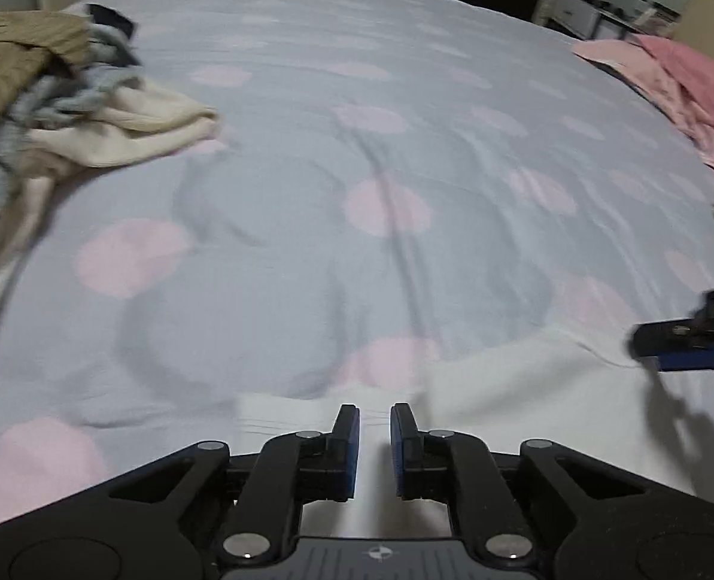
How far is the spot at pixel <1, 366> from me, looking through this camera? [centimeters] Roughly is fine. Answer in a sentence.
The distance from the camera to the spot at pixel <1, 366> is 18 centimeters.
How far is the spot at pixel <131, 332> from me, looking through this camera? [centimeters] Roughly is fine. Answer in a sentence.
The distance from the camera to the spot at pixel <131, 332> is 21 centimeters.
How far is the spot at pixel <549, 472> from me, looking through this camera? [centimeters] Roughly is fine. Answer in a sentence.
The distance from the camera to the spot at pixel <549, 472> is 8 centimeters.
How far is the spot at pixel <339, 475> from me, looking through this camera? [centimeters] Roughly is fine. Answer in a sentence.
The distance from the camera to the spot at pixel <339, 475> is 9 centimeters.
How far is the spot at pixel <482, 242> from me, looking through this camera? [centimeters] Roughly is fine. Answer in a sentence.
The distance from the camera to the spot at pixel <482, 242> is 31 centimeters.
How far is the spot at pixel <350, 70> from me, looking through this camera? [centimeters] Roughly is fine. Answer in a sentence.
The distance from the camera to the spot at pixel <350, 70> is 51 centimeters.
